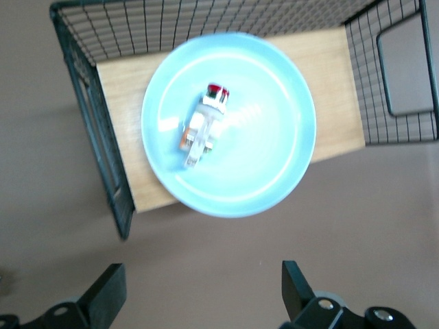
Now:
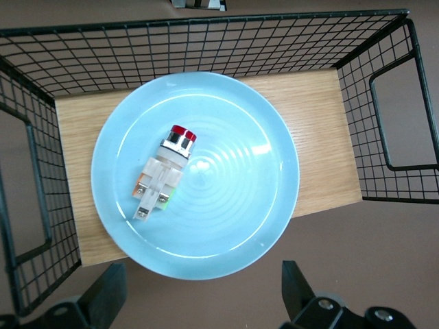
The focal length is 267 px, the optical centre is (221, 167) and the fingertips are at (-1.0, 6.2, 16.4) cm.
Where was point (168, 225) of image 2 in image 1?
[208, 173]
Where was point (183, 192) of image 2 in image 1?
[220, 143]
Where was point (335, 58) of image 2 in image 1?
[344, 17]
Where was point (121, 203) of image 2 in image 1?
[167, 156]
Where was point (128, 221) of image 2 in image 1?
[175, 171]
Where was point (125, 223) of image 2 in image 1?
[173, 173]
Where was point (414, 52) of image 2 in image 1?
[422, 9]
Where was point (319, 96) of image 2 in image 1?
[330, 54]
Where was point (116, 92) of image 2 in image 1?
[151, 55]
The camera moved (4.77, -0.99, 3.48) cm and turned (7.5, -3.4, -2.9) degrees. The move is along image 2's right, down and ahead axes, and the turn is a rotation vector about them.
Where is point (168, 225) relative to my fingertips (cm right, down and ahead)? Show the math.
Match in image 1: (208, 173)
Lens distortion: small
Corrected for the turn = (208, 173) rotated by (-7.5, 3.4, 2.9) degrees = (223, 208)
Disparity in x = 223 − 168 = 55 px
Pixels from centre = 223 − 221 = 2 px
Depth = (focal length × move right − pixels from centre × move ahead) / disparity = (267 × 4.77 − 2 × 3.48) / 55 = (1273.59 − 6.96) / 55 = 1266.63 / 55 = 23.0 cm
Right of the camera = (x − centre x) × depth / focal length = (168 − 221) × 23.0 / 267 = -4.6 cm
Down from the camera = (y − centre y) × depth / focal length = (225 − 167) × 23.0 / 267 = 5.0 cm
From the fingertips = (right, down, depth) − fingertips = (-4.6, 5.0, 23.0) − (-1.0, 6.2, 16.4) = (-3.6, -1.2, 6.6) cm
Between the fingers? no
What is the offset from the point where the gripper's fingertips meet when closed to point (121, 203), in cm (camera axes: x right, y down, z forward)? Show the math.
Match in image 1: (167, 156)
Lens distortion: small
Corrected for the turn = (167, 156) rotated by (-7.5, 3.4, 2.9) degrees = (183, 189)
Disparity in x = 183 − 121 = 62 px
Pixels from centre = 183 − 221 = -38 px
Depth = (focal length × move right − pixels from centre × move ahead) / disparity = (267 × 4.77 − (-38) × 3.48) / 62 = (1273.59 − (-132.24)) / 62 = 1405.83 / 62 = 22.7 cm
Right of the camera = (x − centre x) × depth / focal length = (121 − 221) × 22.7 / 267 = -8.5 cm
Down from the camera = (y − centre y) × depth / focal length = (203 − 167) × 22.7 / 267 = 3.1 cm
From the fingertips = (right, down, depth) − fingertips = (-8.5, 3.1, 22.7) − (-1.0, 6.2, 16.4) = (-7.5, -3.1, 6.3) cm
Between the fingers? no
